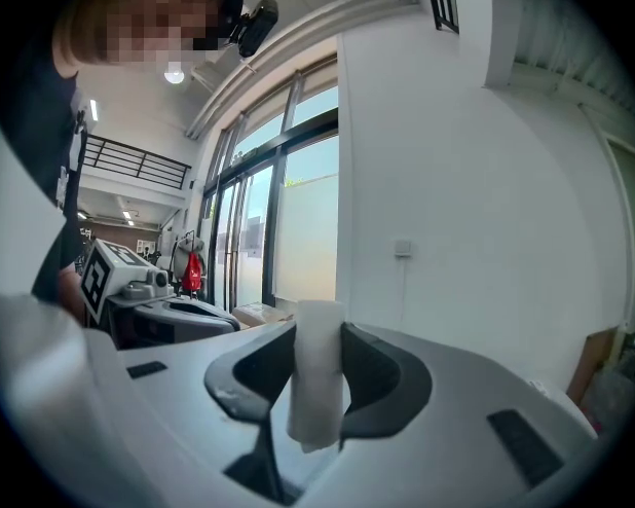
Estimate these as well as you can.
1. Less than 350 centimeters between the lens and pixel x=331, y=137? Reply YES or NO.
YES.
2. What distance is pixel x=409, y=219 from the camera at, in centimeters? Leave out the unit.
76.8
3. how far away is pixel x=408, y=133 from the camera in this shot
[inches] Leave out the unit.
30.9
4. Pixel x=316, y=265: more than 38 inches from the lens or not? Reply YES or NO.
YES.
